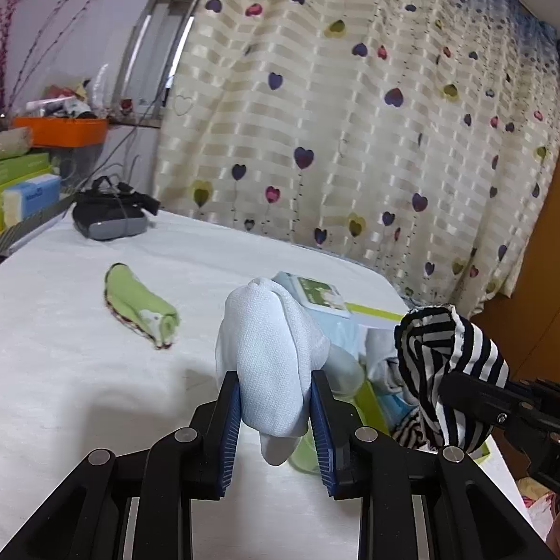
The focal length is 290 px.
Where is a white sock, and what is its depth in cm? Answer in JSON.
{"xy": [269, 355], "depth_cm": 10.6}
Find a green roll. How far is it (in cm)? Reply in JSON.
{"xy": [141, 308], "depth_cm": 27.3}
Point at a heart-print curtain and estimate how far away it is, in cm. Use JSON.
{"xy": [344, 125], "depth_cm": 64.3}
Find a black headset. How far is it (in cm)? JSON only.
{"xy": [109, 216], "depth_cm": 42.6}
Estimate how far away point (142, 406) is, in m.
0.230
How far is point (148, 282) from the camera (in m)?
0.386
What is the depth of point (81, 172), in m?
0.650
